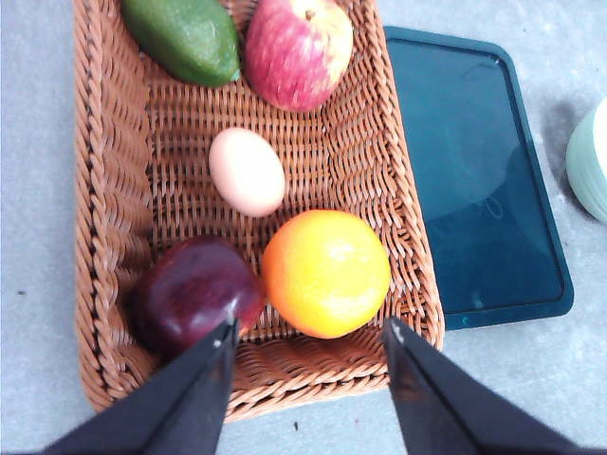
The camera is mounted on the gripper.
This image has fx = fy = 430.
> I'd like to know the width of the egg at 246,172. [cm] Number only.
4.3
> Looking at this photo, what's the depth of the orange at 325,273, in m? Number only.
0.239
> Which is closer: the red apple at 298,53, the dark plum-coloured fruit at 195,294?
dark plum-coloured fruit
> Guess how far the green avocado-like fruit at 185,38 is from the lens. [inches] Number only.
10.3
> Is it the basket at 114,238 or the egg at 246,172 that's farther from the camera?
egg
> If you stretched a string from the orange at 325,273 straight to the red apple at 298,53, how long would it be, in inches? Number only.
5.4
